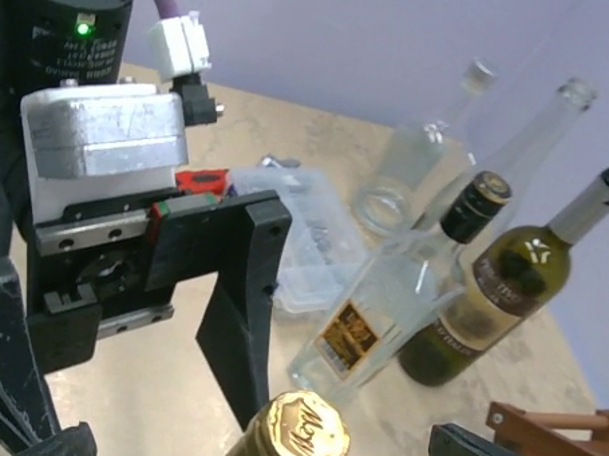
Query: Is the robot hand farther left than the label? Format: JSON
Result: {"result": true}
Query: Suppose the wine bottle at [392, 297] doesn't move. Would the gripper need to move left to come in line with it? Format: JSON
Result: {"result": false}
